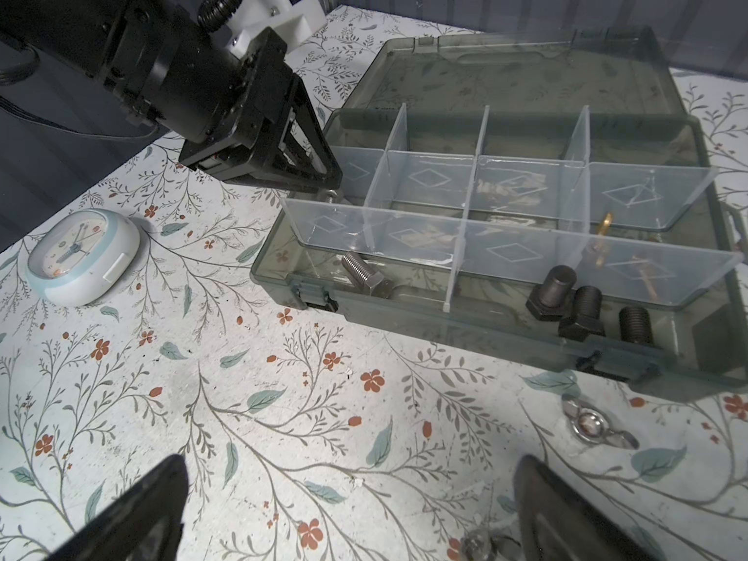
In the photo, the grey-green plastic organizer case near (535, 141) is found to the right of the gripper.
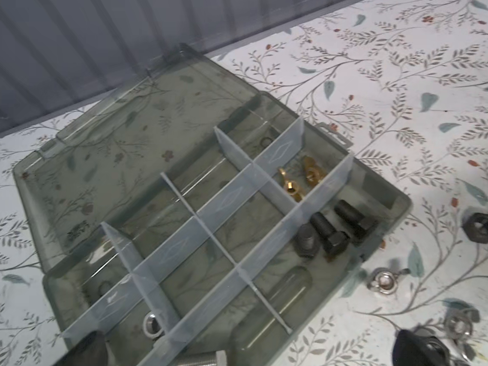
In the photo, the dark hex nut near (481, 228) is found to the right of the gripper.
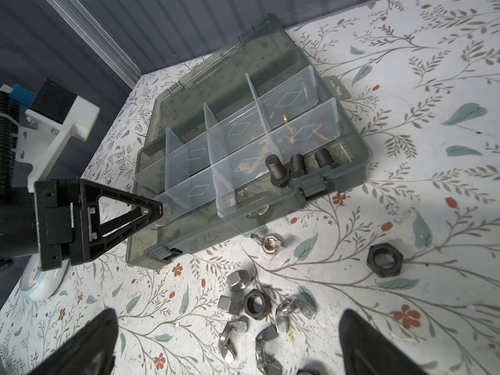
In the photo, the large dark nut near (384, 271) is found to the right of the gripper.
